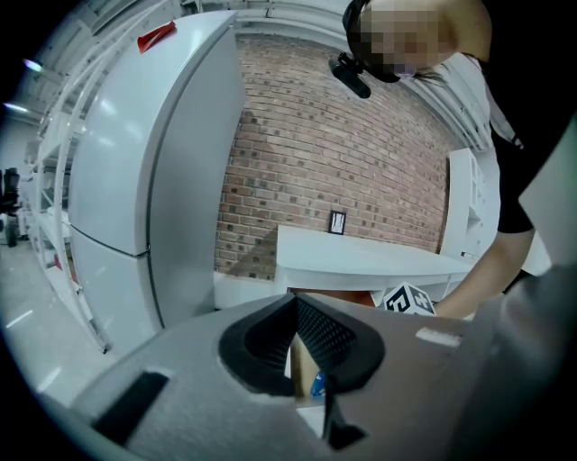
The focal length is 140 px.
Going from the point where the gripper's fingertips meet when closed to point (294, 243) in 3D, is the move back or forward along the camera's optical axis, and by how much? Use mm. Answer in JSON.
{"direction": "forward", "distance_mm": 314}

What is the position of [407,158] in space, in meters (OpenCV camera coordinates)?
(1.009, -0.604, 0.913)

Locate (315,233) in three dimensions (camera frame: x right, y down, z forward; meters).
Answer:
(0.130, 0.036, 0.747)

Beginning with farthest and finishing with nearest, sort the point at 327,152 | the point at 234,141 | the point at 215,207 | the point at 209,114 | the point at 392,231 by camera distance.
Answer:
the point at 392,231 → the point at 327,152 → the point at 234,141 → the point at 215,207 → the point at 209,114

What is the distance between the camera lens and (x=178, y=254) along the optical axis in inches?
15.63

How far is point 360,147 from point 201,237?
115.0 centimetres

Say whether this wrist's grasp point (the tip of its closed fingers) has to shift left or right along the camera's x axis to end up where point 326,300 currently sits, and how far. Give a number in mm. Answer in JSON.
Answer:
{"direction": "right", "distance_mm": 18}

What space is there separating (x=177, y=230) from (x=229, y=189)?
0.474m

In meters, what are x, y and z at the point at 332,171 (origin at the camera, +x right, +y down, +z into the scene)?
(0.263, -0.371, 0.848)

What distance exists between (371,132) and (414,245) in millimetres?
1080

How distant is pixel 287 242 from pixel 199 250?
0.450 m

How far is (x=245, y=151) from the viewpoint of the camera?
0.761m

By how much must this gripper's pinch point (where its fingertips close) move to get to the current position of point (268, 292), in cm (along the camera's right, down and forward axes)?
(-17.7, 40.0, 77.4)

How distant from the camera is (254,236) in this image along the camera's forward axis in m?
0.840

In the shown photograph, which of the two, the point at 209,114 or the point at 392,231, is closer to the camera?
the point at 209,114

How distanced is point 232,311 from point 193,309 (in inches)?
27.98

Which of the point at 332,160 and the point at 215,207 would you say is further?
the point at 332,160

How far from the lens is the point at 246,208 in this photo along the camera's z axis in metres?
0.811

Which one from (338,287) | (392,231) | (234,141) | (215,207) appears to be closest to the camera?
(338,287)

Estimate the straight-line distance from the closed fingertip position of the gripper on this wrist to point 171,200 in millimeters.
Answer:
447

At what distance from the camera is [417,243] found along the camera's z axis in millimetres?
1044

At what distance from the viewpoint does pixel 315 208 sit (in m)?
0.866

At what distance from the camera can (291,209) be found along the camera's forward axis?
84.8 centimetres

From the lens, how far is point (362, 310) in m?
0.070

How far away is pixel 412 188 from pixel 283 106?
4.082 ft

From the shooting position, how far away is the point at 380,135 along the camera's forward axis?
854 mm

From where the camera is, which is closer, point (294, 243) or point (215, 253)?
point (294, 243)
